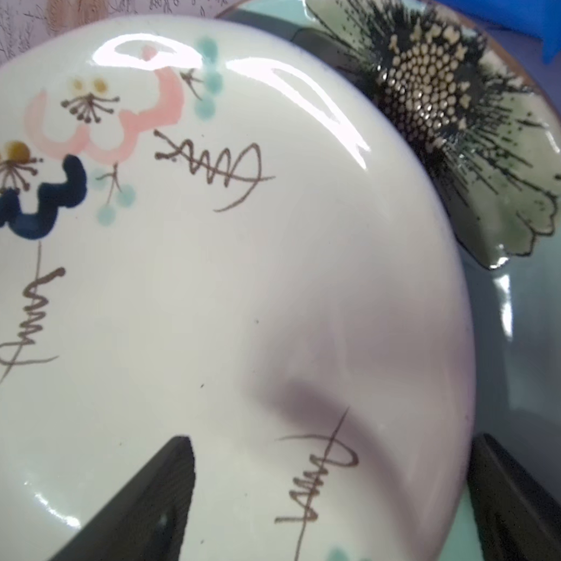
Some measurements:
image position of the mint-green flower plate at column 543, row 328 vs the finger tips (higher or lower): higher
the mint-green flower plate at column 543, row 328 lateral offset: right by 5.5 cm
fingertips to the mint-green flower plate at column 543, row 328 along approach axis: 1.2 cm
